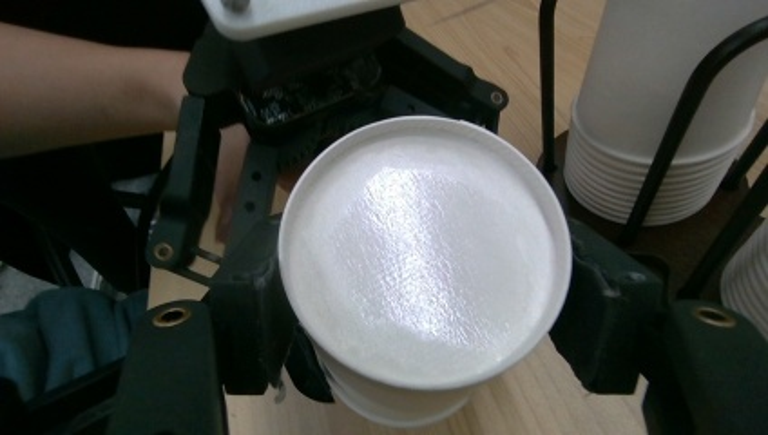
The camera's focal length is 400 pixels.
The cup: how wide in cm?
The width of the cup is 5.5 centimeters.
